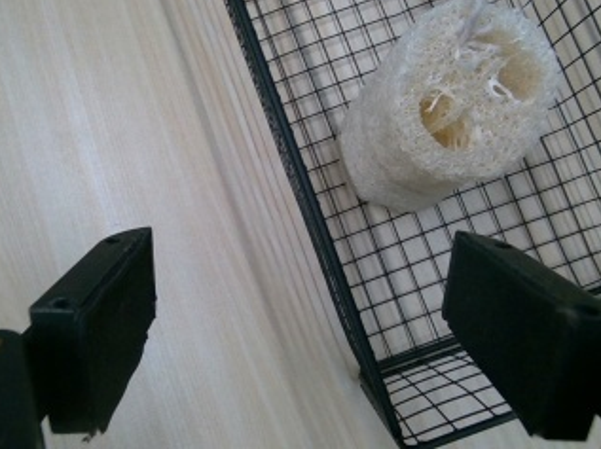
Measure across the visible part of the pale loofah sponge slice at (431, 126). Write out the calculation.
Physical size ≈ 9.6 cm
Edges: (361, 197), (534, 25)
Size in pixels = √((534 − 361)² + (197 − 25)²) = 244 px
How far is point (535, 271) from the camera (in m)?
0.076
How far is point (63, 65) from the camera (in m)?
0.235
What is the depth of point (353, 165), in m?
0.194
